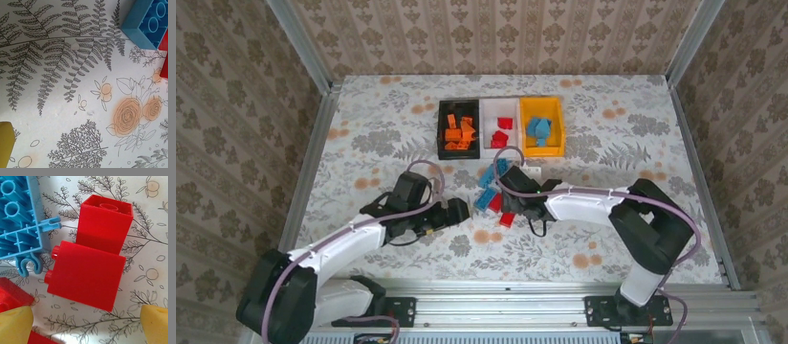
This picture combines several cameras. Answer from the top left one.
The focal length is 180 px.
forward gap from fingertips along the approach axis to the blue brick located at [158, 10]: 4 inches.
jaw alignment to the blue brick located at [158, 10]: Right by 2 inches, up by 2 inches.
